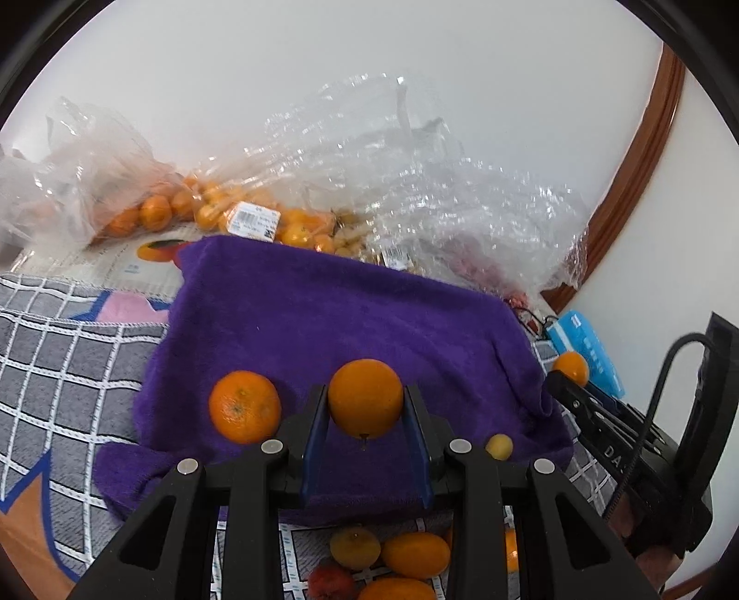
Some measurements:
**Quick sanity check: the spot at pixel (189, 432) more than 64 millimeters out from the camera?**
Yes.

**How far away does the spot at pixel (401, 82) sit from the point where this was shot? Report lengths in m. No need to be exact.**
Approximately 0.19 meters.

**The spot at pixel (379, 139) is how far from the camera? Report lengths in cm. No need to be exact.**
Approximately 28 centimeters.

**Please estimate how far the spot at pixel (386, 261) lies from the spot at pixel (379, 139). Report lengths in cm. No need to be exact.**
Approximately 15 centimeters.

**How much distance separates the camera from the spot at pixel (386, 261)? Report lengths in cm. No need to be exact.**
Approximately 30 centimeters.

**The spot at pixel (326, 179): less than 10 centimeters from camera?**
No.

